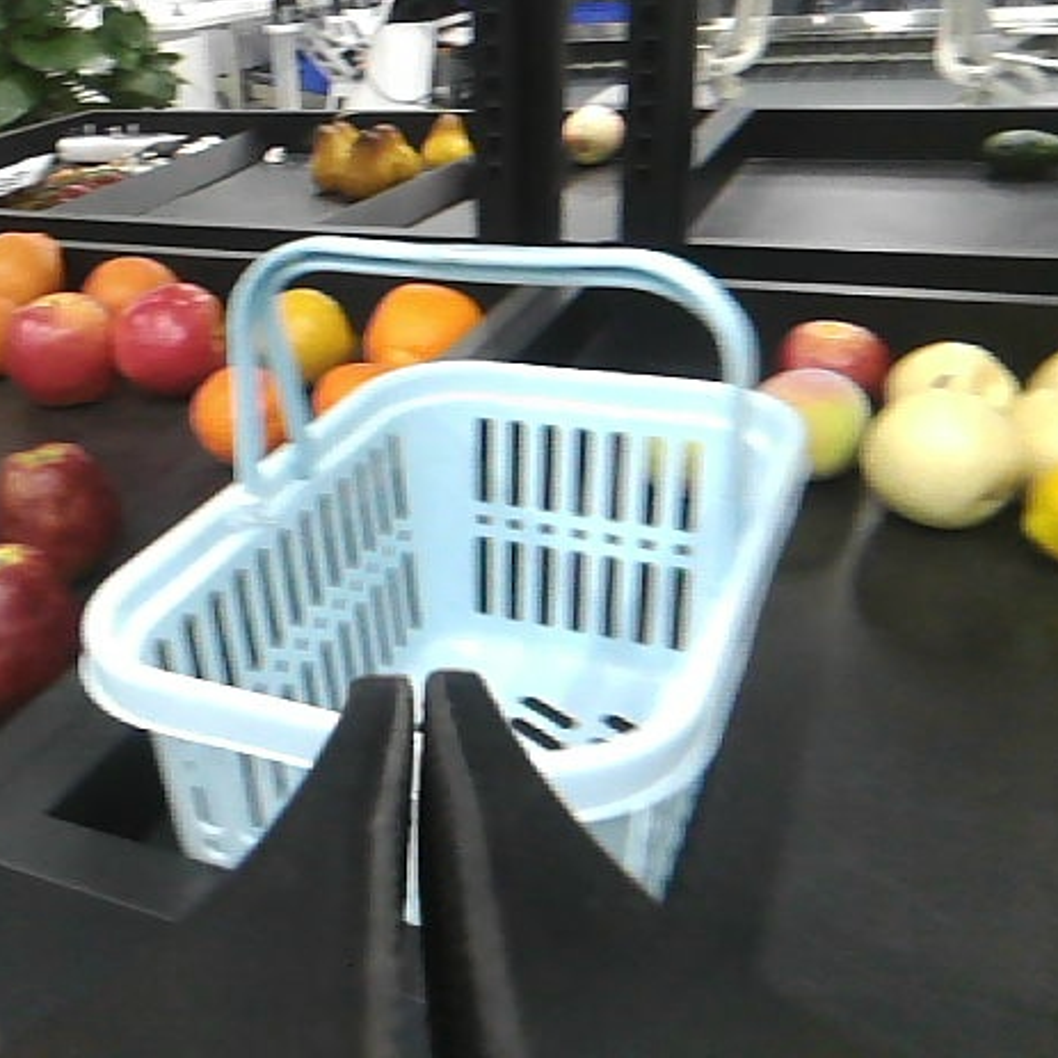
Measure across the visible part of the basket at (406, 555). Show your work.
True size ≈ 21.4 cm
Opposite edges: (159, 539), (768, 580)
Apparent size = √((768 - 159)² + (580 - 539)²) = 610 px
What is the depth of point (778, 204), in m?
1.407
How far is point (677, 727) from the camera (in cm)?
29.8
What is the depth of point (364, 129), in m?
1.907
